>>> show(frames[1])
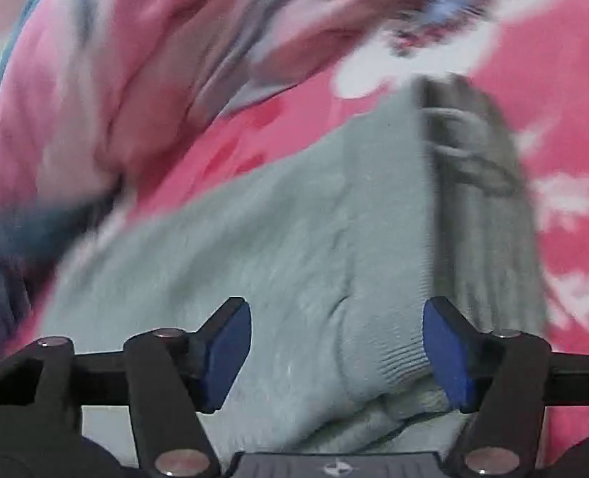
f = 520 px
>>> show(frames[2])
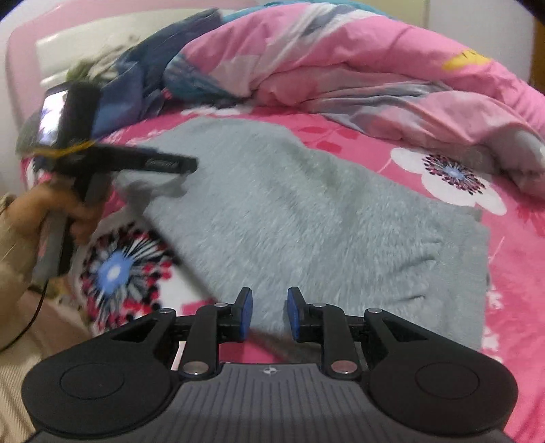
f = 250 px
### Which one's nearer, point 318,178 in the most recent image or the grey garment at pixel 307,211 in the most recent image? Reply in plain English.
That would be the grey garment at pixel 307,211 in the most recent image.

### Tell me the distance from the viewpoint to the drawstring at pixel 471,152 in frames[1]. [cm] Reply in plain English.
About 23.7 centimeters.

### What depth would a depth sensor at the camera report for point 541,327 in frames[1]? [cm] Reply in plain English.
Maybe 18.8 centimeters.

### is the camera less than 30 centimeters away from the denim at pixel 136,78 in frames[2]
No.

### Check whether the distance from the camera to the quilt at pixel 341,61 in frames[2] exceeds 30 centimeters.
Yes.

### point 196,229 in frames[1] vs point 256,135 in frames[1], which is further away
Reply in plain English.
Point 256,135 in frames[1], I'd say.

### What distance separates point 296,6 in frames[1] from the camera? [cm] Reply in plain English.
Close to 49.8 centimeters.

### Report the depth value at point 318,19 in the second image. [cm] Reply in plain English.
Estimated at 37.6 centimeters.

